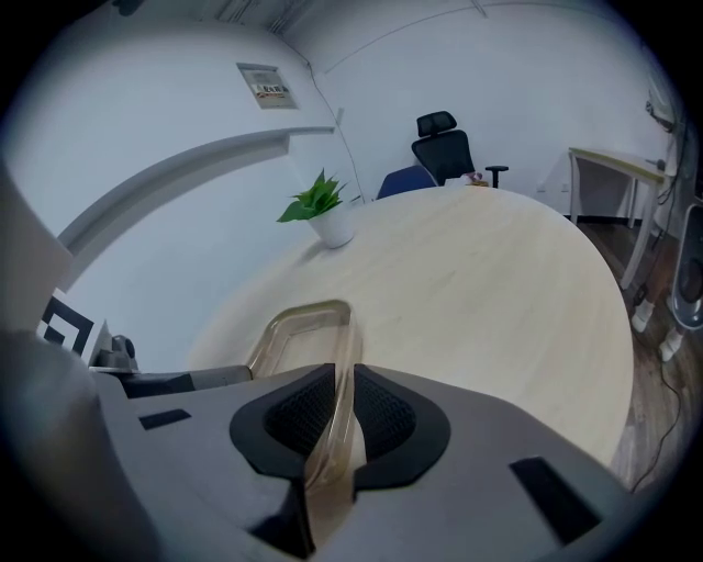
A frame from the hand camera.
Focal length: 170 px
I want to know how far the black office chair at pixel (438,137) is from the camera. Measure in centimeters. A rough figure will do. about 102 cm
Which is farther away in this picture, the spot at pixel (360,244) or the spot at pixel (503,281)? the spot at pixel (360,244)
What's the distance from my viewpoint to the spot at pixel (264,276)? Measure in centimeters. A rough figure will do. about 53 cm
what is distance of the spot at pixel (218,263) to the camera
Measure in centimeters. A rough figure will do. about 77 cm
